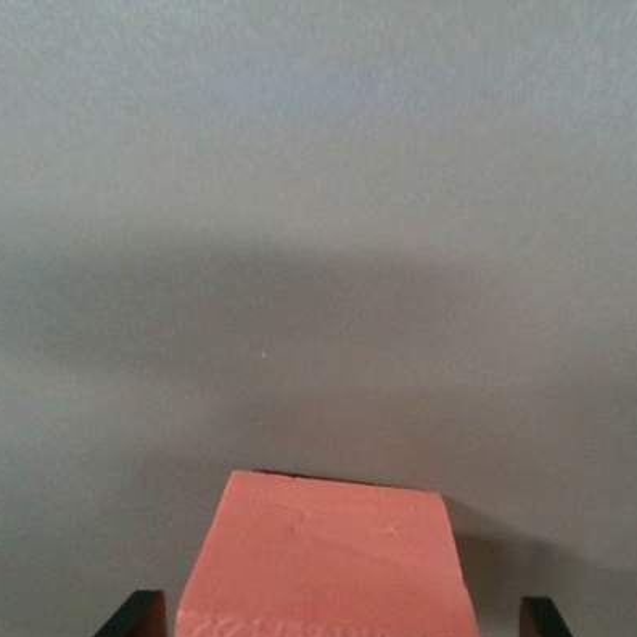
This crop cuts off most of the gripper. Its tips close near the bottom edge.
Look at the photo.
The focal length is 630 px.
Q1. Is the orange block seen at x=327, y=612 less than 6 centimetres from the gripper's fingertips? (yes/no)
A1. yes

